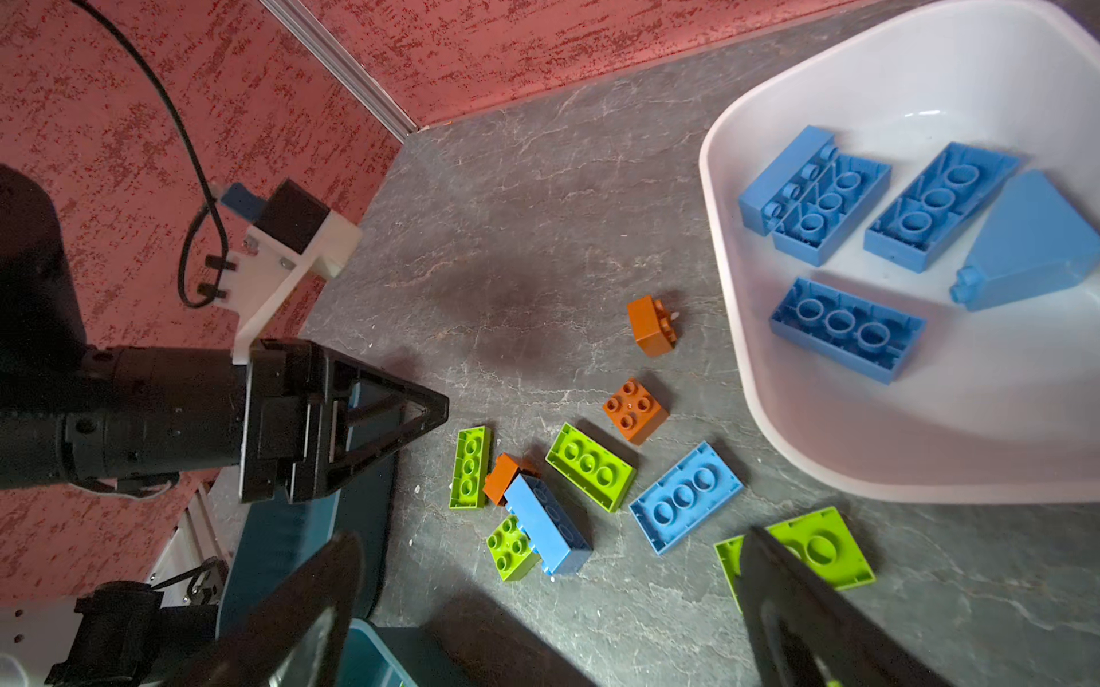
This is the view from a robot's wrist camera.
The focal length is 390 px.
Quick one: the long lime brick located at [590, 466] or the blue brick located at [693, 490], which is farther out from the camera?
The long lime brick
Compute the real length of the blue brick located at [693, 490]. Answer in millimeters.
65mm
distance from the orange-brown lego located at [632, 409] to the blue brick located at [693, 490], in millimeters?
60mm
